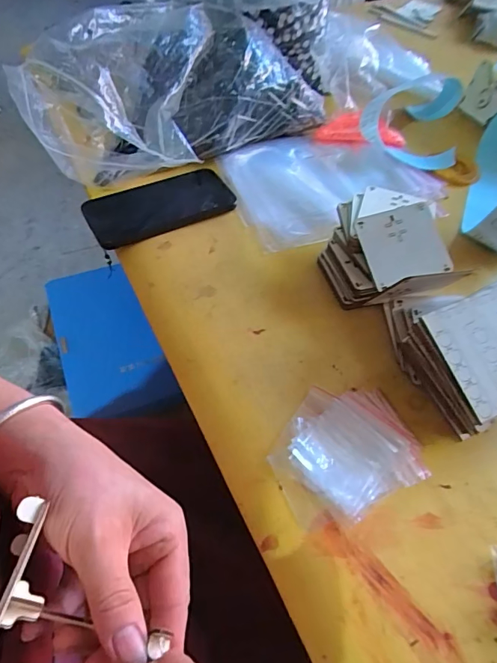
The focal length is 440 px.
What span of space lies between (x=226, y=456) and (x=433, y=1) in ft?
3.605

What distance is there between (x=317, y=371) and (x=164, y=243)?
21.7 centimetres

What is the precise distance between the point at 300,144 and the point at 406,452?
1.411 ft

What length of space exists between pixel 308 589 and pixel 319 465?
8.1 cm

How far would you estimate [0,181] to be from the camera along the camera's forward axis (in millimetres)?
1759

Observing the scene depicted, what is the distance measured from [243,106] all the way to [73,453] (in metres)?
0.433

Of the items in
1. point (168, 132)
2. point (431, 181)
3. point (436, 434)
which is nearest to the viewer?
point (436, 434)

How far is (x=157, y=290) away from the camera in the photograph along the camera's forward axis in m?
0.441

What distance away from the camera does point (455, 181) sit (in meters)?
0.559

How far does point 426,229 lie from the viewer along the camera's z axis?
40.7 centimetres

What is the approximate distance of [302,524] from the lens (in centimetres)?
30.9

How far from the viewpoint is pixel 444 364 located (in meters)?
0.340

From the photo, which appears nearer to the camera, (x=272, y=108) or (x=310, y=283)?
(x=310, y=283)

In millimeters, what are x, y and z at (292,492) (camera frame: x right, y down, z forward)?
(32, 117, 321)

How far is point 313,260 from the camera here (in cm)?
46.5

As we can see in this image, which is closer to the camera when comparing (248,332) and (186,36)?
(248,332)

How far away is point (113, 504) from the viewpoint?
0.248 m

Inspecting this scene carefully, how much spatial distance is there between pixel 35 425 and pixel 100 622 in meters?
0.114

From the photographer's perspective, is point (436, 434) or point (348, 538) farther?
point (436, 434)

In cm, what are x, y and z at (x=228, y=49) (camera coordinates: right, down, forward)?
(-2.3, -32.5, 50.7)

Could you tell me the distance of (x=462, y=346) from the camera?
0.336 m

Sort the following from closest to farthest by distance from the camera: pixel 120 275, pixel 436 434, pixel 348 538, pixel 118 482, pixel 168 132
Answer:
pixel 118 482 → pixel 348 538 → pixel 436 434 → pixel 168 132 → pixel 120 275

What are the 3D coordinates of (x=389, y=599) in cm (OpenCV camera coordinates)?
(9.2, 17.4, 28.5)
